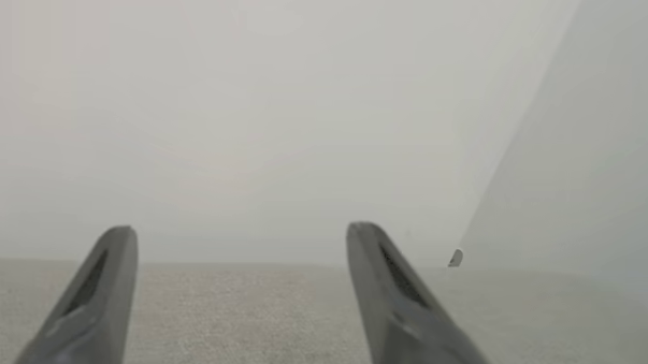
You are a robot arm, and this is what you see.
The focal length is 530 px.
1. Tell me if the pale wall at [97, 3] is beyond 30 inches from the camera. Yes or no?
No
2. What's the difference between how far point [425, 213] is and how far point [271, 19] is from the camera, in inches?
9.4 inches
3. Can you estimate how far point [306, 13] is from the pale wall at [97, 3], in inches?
7.8 inches
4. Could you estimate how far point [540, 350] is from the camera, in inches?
16.8 inches
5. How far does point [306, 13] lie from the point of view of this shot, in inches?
20.1 inches
